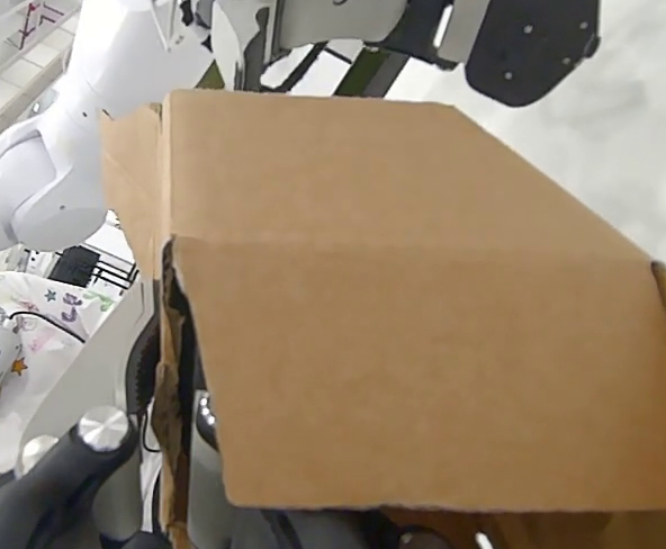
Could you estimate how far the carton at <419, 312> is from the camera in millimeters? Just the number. 86
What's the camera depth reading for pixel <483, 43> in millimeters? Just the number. 223
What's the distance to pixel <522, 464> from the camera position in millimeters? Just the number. 80
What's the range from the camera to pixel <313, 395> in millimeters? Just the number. 75
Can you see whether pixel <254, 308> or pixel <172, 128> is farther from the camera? pixel <172, 128>
